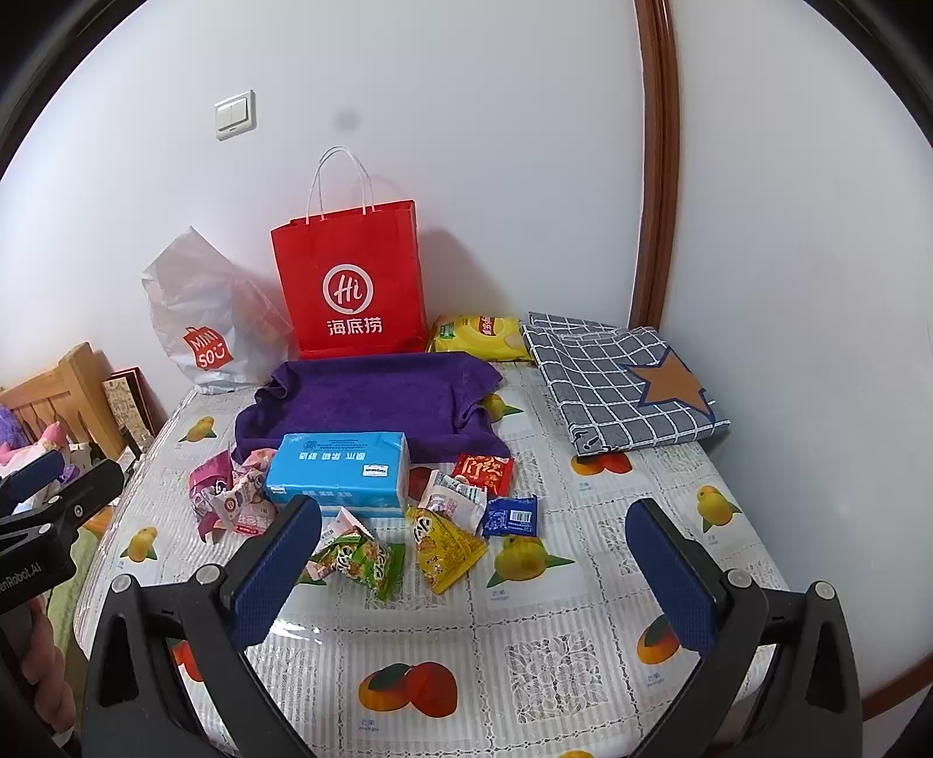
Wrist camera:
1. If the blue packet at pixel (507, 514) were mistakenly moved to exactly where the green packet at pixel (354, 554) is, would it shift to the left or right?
left
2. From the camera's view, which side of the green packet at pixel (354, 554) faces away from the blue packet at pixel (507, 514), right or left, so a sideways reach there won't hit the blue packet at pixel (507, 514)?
left
